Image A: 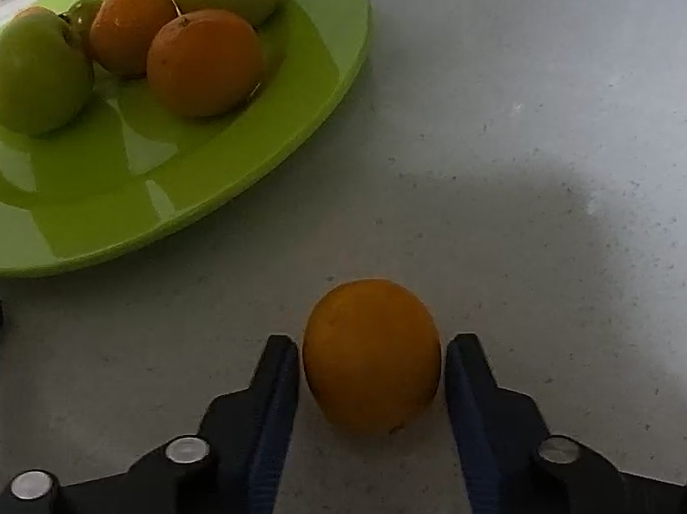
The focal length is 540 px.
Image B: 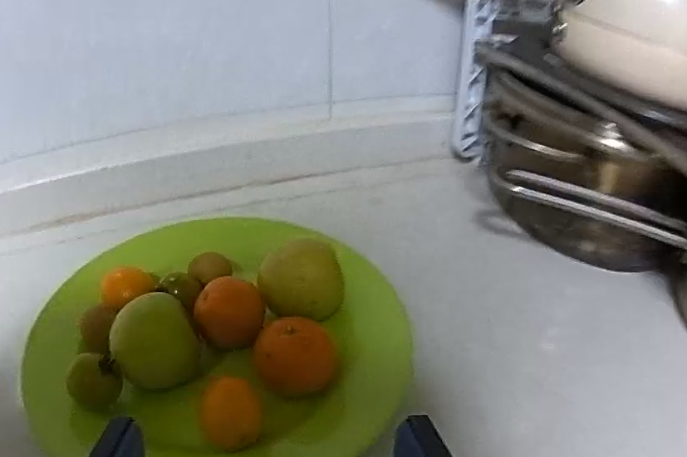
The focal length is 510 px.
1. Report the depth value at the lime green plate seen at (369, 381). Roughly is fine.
Around 26cm.
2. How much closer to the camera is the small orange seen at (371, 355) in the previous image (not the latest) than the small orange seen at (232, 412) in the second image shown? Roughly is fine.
12cm.
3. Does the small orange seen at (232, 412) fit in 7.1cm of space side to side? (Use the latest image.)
Yes.
